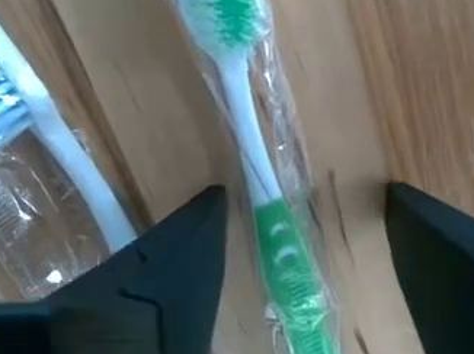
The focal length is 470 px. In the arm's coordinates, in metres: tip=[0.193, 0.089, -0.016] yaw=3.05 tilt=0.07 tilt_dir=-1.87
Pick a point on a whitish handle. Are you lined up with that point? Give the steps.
Whitish handle: pixel (265, 192)
Going straight down, the gripper lands at: (315, 198)
Offset right in the image ~ -0.012 m
Offset up in the image ~ 0.007 m
Image right, in the arm's axes = (cos(yaw), sin(yaw)) = (cos(3.05), sin(3.05)) = (-0.996, 0.091)
Image up, in the arm's axes = (-sin(yaw), cos(yaw)) = (-0.091, -0.996)
Move = offset right * image right + offset up * image up = -0.012 * (-0.996, 0.091) + 0.007 * (-0.091, -0.996) = (0.011, -0.008) m
New position = tip + move = (0.193, 0.089) + (0.011, -0.008) = (0.204, 0.081) m
Length of the move = sqrt(0.011**2 + (-0.008)**2) = 0.014 m
Lined up (within 0.02 m)? 0.014 < 0.02, so yes
